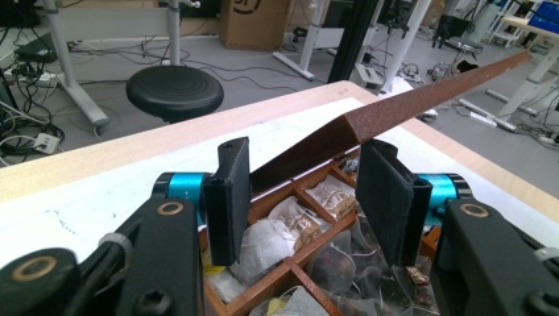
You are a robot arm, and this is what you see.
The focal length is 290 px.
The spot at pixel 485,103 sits 2698 mm from the camera.
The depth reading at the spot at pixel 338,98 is 634 mm.
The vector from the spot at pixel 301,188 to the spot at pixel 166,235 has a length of 233 mm.
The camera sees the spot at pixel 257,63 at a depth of 2349 mm.
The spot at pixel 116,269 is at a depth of 62 mm.
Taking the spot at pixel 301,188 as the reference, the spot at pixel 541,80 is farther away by 1859 mm.
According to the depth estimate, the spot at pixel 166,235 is 62 mm from the camera.
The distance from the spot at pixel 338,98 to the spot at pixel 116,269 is 616 mm.
